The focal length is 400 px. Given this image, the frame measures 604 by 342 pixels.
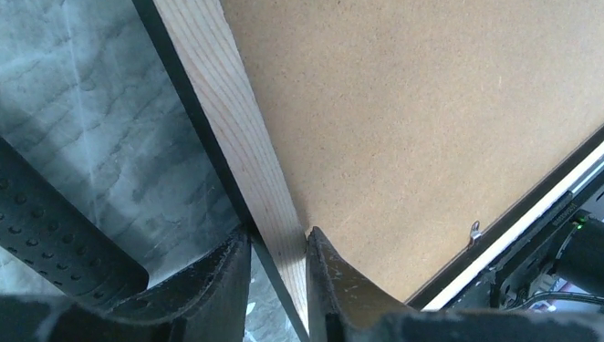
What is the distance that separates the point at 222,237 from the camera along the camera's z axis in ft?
0.487

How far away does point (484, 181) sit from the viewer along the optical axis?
22.7 cm

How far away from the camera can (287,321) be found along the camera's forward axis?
0.191m

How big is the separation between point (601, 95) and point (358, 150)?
22.9 cm

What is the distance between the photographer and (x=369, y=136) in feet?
0.517

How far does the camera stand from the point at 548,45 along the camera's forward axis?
0.210 metres

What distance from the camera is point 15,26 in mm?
90

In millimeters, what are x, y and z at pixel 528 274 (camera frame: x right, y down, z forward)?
(199, 91, 342)

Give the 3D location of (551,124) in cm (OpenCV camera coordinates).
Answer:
(15.8, -2.9, 25.1)

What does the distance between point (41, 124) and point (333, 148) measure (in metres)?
0.093

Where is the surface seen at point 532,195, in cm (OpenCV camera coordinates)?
(16.0, 1.7, 27.4)

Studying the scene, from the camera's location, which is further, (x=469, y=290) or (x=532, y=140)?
(x=469, y=290)

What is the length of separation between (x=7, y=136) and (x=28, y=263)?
33 millimetres

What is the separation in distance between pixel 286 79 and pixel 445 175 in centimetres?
11.2

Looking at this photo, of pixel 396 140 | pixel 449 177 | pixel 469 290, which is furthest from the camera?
pixel 469 290

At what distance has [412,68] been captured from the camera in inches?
6.18

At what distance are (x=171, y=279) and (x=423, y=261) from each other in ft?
0.550

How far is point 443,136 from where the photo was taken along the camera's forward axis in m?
0.186

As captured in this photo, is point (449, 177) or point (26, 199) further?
point (449, 177)

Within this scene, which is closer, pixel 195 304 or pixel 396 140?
pixel 195 304

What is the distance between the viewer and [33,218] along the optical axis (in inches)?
3.63

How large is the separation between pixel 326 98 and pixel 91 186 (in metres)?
0.080

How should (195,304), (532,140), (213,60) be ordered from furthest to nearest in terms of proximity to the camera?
(532,140), (213,60), (195,304)
